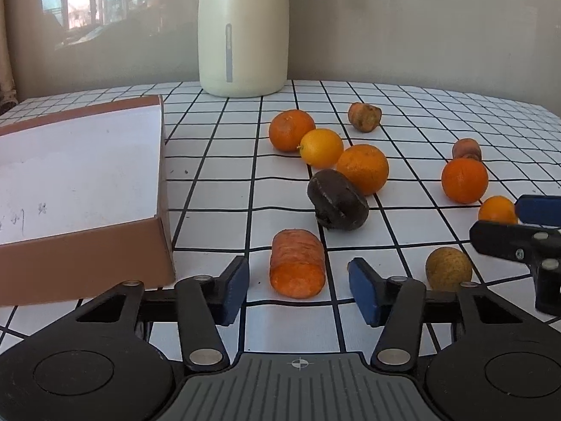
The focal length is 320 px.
(1) farther from camera: the carrot stub at pixel column 296, row 259 or the brown box at pixel column 75, row 182?
Solution: The brown box
(2) Looking at the dark round fruit at pixel column 342, row 207, how wide is it? In centimetres, please.
Solution: 4.2 centimetres
(3) What would you say the width of the carrot stub at pixel column 296, row 259 is? In centimetres, please.
Solution: 2.7 centimetres
(4) Work out how far the dark round fruit at pixel column 342, row 207 is from the camera's viewpoint. In centimetres, please.
Solution: 18.8 centimetres
